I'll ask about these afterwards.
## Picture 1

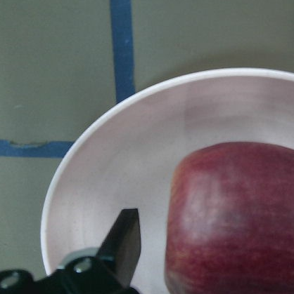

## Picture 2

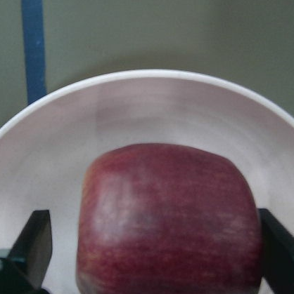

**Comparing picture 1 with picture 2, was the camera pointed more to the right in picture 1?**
no

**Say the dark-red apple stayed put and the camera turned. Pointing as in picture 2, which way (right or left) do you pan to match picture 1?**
left

